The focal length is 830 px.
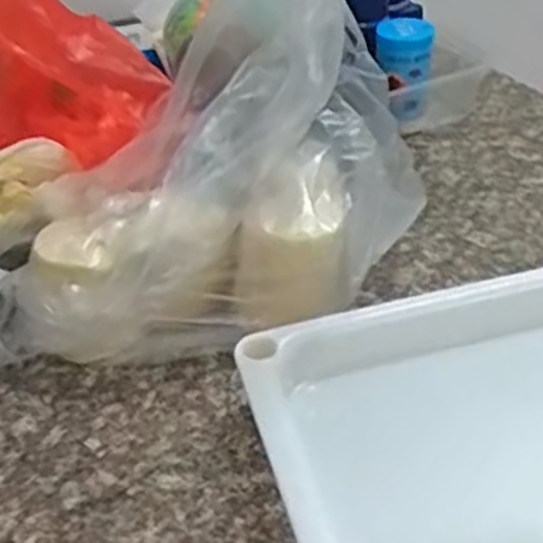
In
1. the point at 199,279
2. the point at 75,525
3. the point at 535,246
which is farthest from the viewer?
the point at 535,246

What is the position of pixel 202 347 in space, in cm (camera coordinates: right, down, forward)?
(-4.3, 4.8, 52.4)

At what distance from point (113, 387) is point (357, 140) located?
0.712 ft

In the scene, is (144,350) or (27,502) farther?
(144,350)

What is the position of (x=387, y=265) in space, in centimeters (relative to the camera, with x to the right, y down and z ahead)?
(8.0, -0.4, 58.1)

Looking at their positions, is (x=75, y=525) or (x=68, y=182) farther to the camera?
(x=68, y=182)

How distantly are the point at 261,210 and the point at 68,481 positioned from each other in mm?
192

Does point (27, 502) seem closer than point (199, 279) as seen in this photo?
Yes

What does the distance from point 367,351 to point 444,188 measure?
0.796ft

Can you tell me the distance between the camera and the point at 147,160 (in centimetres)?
55.1

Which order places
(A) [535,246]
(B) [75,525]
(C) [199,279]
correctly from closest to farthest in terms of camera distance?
(B) [75,525] < (C) [199,279] < (A) [535,246]

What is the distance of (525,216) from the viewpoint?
0.624 metres

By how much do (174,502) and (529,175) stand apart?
40.1 centimetres

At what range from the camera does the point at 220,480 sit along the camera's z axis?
0.440 metres

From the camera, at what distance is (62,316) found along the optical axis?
484 millimetres

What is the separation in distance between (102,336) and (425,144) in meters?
0.356

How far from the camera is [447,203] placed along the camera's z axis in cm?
64.3

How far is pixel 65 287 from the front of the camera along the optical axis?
1.597 ft

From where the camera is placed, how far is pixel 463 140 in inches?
28.60

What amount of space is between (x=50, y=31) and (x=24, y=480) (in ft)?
1.116

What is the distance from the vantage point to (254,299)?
1.647ft

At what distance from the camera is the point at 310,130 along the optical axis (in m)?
0.522

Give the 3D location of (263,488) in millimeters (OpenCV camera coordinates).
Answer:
(-4, 114, 437)
